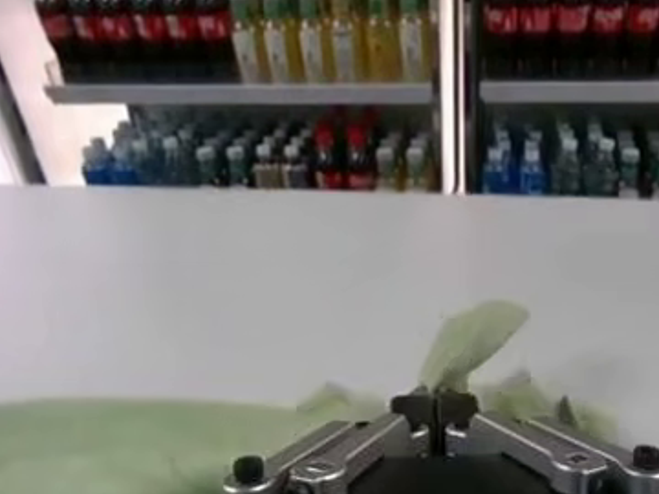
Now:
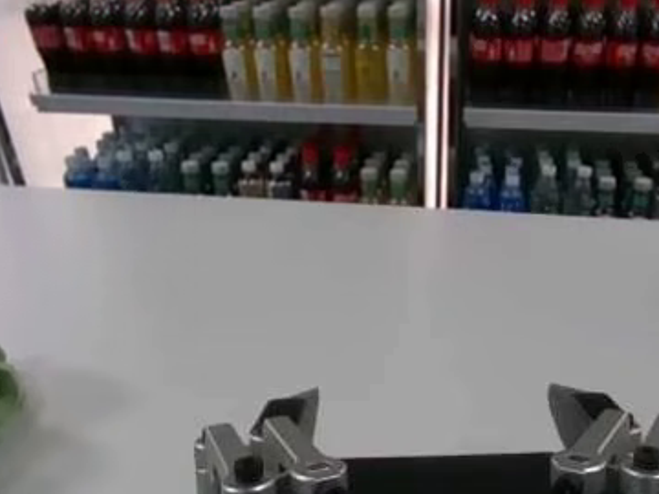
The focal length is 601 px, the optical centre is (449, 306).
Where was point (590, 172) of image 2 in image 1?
[612, 145]
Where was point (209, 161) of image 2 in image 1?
[224, 147]
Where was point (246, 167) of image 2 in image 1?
[261, 151]
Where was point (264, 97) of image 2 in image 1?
[276, 80]
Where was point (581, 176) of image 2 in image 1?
[603, 149]
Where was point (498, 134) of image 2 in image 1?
[517, 108]
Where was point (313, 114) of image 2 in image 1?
[326, 95]
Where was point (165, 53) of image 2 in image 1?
[175, 39]
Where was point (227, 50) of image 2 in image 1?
[237, 32]
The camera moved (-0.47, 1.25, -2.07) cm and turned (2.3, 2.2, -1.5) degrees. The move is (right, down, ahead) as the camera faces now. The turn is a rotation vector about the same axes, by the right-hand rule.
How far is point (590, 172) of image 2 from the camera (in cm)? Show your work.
In image 1: (612, 145)
Lens distortion: small
With the camera's turn undone = (612, 145) rotated by (-2.3, -2.2, 1.5) degrees = (590, 176)
Disparity in y = 176 − 172 = 4 px, too small to triangulate
Estimated depth ≈ 133.8 cm
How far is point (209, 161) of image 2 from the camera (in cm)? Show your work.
In image 1: (224, 147)
Lens distortion: small
With the camera's turn undone = (224, 147) rotated by (-2.3, -2.2, 1.5) degrees = (204, 164)
Disparity in x = 204 − 209 = -5 px, too small to triangulate
Estimated depth ≈ 143.7 cm
